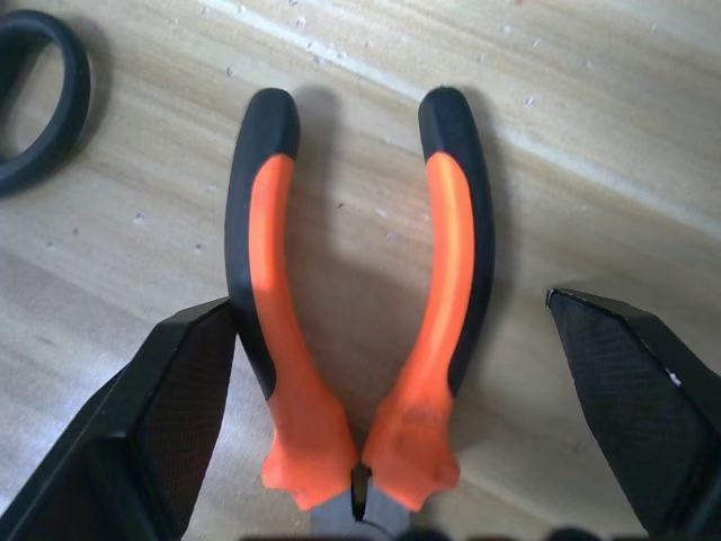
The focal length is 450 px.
- Say which is more distant from the camera: point [98, 36] or the orange-handled pliers at [425, 346].
- Point [98, 36]
- What's the depth to point [452, 263]?
- 3.7in
- What is the depth value of point [533, 467]?
- 4.1in
- Let me know the depth of point [598, 152].
- 4.4in
- Between point [152, 227] and point [214, 342], which is at greater depth?
- Point [152, 227]
- Estimate the true distance between point [152, 227] and point [598, 152].
- 4.5in
- If I'm looking through this camera, how far away is point [469, 471]?
- 4.1in
